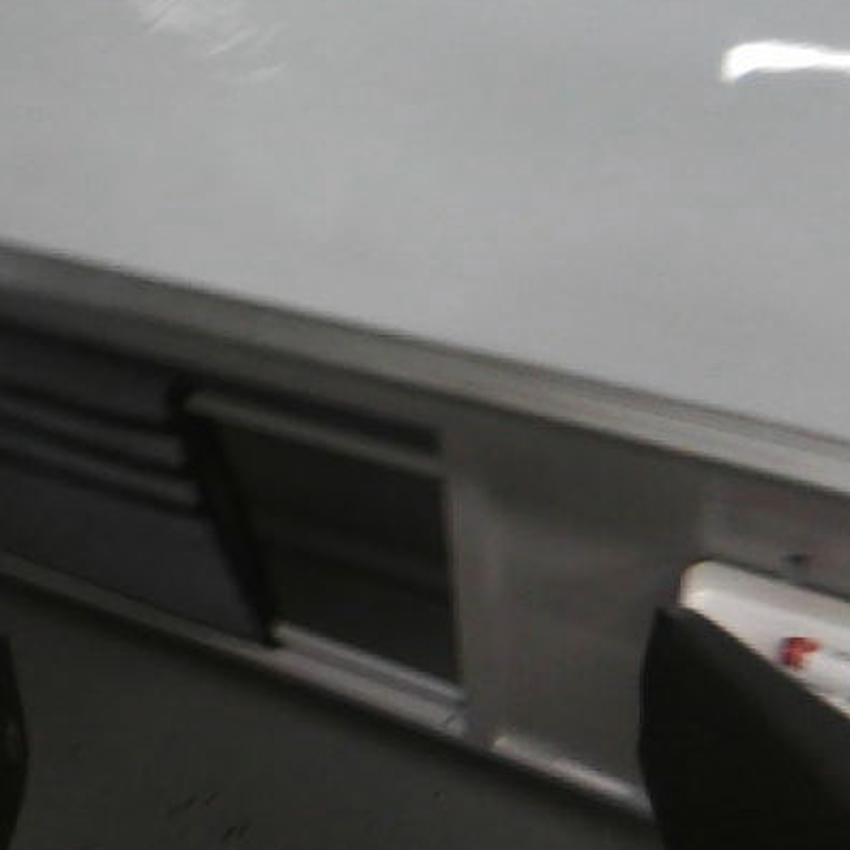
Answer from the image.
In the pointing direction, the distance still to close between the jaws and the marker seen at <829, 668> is 10.4 in.
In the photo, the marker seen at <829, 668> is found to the right of the gripper.
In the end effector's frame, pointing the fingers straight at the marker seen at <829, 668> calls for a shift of 8.0 in right and 7.0 in down.
